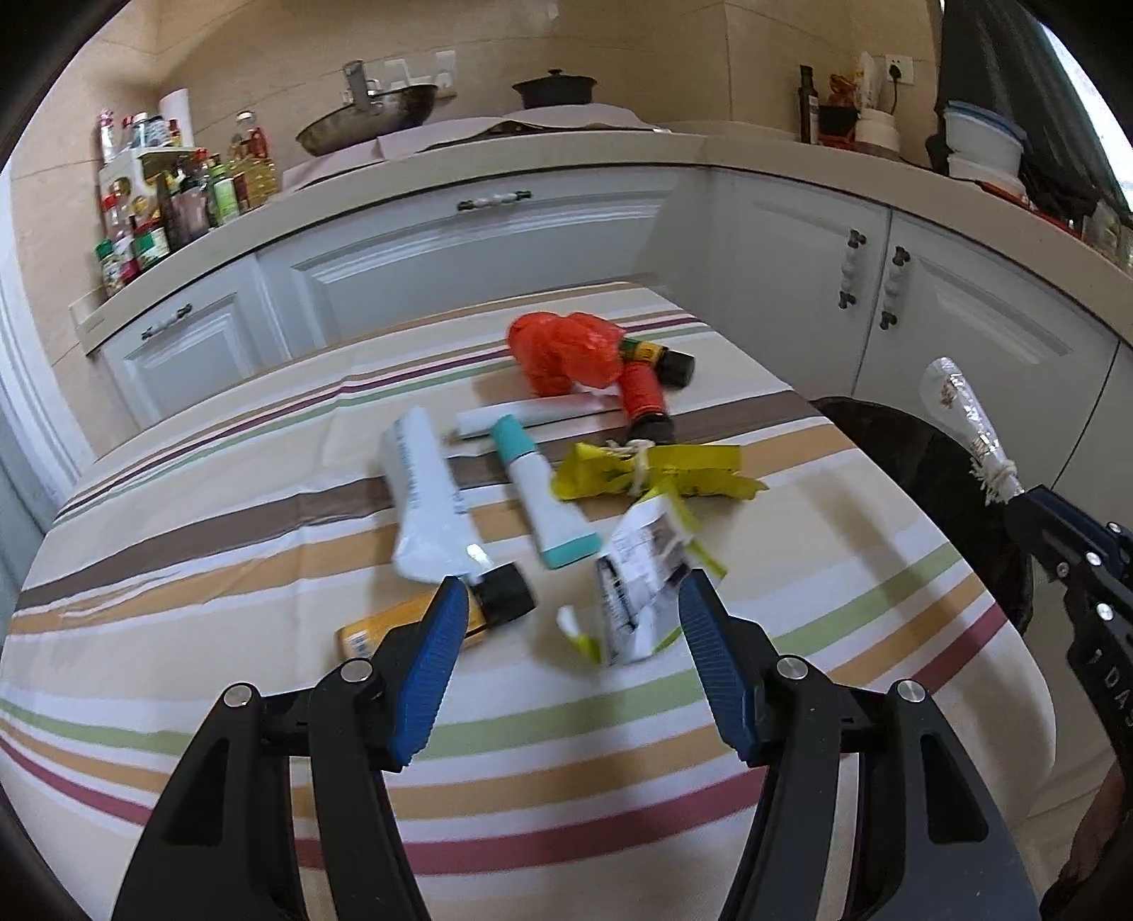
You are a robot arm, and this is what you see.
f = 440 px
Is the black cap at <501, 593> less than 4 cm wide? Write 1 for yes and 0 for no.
1

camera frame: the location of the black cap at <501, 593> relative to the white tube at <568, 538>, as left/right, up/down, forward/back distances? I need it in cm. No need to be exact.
2 cm left, 1 cm down, 3 cm back

